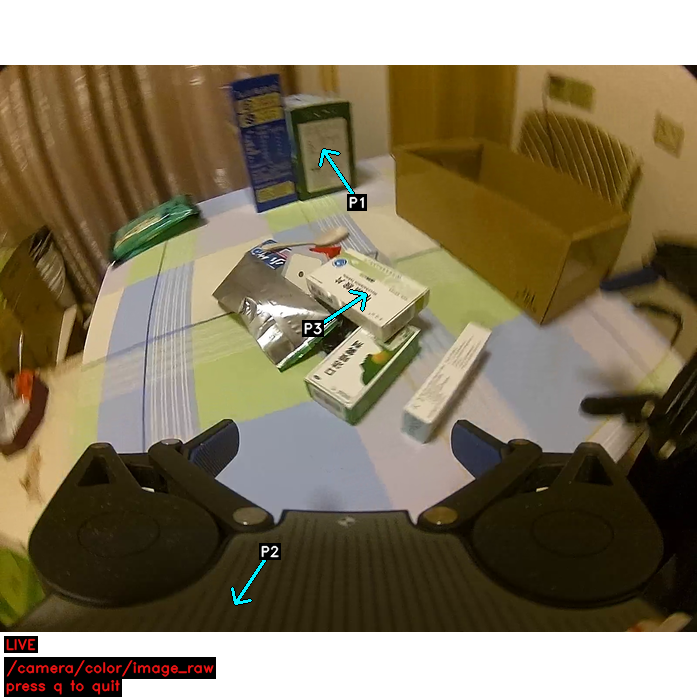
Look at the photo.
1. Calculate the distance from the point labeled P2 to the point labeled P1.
656 mm
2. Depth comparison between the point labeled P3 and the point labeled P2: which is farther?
the point labeled P3
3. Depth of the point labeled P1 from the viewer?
545 mm
